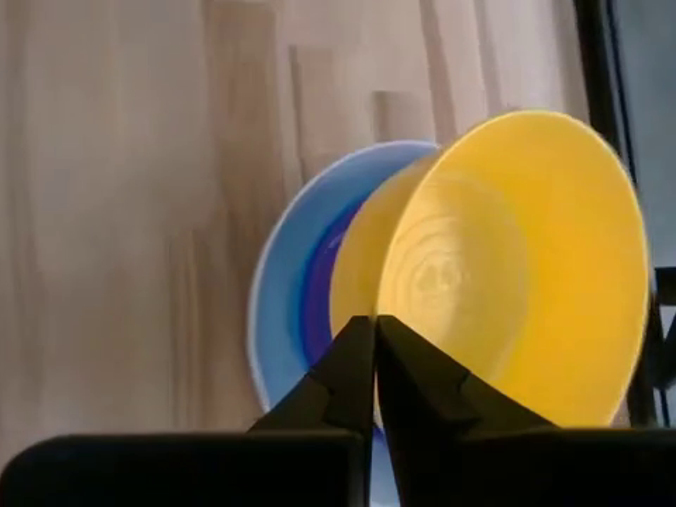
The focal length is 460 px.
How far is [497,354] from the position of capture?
17.3 cm

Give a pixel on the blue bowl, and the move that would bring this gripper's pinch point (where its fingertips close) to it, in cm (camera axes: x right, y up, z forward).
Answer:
(289, 302), offset (-3.0, -0.1, 7.9)

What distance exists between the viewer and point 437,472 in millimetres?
62

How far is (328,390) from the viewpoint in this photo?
6.8 centimetres

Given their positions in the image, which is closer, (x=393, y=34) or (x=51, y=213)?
(x=51, y=213)

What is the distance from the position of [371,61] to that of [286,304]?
166 mm

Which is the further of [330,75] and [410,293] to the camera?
[330,75]

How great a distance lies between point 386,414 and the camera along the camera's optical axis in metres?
0.089

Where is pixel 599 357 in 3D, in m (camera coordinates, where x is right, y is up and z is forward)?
(0.093, -0.037, 0.163)

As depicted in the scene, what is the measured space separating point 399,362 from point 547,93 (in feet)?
1.050

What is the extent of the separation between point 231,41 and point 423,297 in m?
0.172

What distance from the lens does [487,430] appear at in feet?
0.187

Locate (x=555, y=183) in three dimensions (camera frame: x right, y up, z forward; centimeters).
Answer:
(7.5, 2.4, 15.8)

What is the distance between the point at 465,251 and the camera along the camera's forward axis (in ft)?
0.547

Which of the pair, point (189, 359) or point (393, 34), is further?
point (393, 34)

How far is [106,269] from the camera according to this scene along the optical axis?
8.12 inches

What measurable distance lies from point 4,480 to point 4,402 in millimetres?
194

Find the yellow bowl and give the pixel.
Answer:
(513, 268)

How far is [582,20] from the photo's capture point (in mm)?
353
